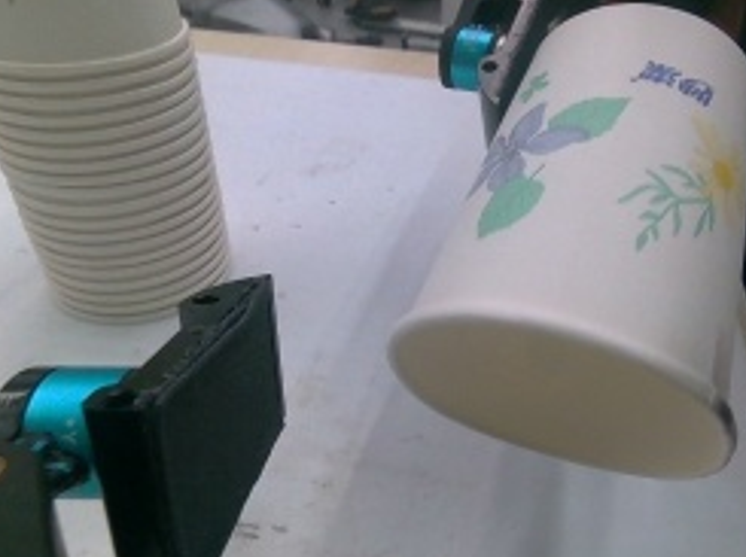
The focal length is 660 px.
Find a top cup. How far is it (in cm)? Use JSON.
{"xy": [53, 4], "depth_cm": 19.2}
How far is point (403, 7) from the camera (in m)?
2.91
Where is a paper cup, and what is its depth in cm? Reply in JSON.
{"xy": [561, 345], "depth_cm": 9.6}
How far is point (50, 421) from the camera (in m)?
0.08
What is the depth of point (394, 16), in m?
2.78
